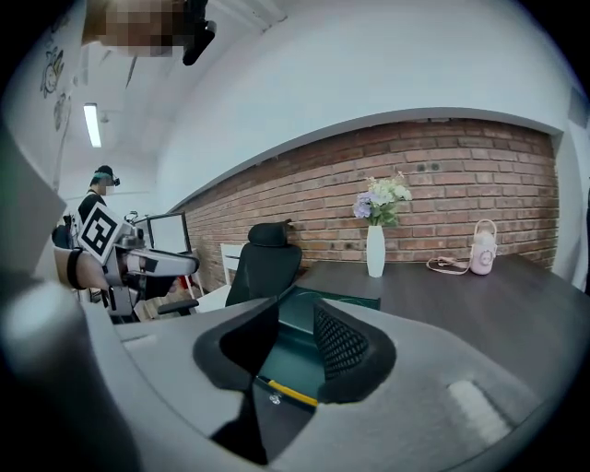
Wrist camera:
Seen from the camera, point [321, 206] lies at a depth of 0.74 m.
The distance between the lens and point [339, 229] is 0.71 m.
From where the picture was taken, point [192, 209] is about 1.57 m away.
